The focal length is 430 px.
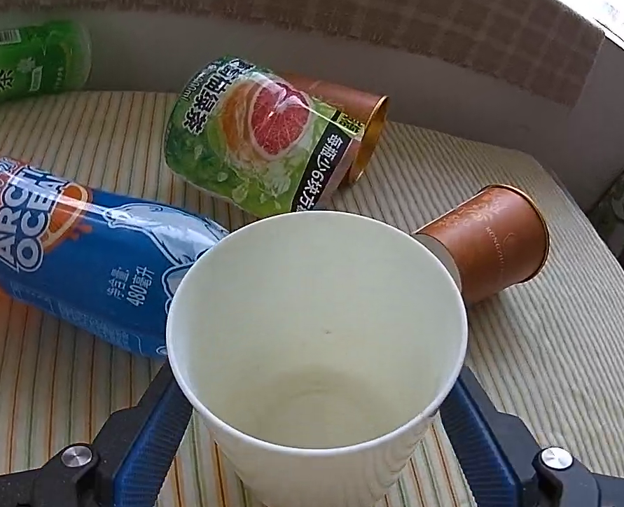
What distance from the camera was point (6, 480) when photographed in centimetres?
6.5

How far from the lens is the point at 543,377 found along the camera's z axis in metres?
0.253

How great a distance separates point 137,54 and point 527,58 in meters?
0.427

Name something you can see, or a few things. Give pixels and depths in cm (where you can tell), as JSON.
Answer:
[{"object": "white paper cup", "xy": [316, 357]}, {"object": "grapefruit-label bottle", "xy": [255, 132], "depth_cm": 21.2}, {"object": "blue bottle", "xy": [80, 258], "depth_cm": 14.6}]

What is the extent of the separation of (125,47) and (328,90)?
197 millimetres

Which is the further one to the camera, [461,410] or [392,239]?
[392,239]

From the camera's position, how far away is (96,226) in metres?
0.151

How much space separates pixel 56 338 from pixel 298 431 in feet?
0.396

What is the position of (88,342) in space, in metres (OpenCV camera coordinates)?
(-0.105, 0.041, 0.181)

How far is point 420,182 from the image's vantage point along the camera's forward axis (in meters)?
0.357

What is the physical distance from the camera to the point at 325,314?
0.140 m

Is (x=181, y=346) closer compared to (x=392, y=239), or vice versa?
(x=181, y=346)

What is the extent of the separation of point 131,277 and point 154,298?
0.012 metres

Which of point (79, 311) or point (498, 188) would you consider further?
point (498, 188)

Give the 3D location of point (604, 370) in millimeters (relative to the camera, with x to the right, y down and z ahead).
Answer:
(231, 91, 276)

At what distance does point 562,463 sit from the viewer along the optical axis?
0.225 ft

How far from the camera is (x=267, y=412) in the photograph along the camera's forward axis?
151mm

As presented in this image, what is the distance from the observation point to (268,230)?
0.386 feet
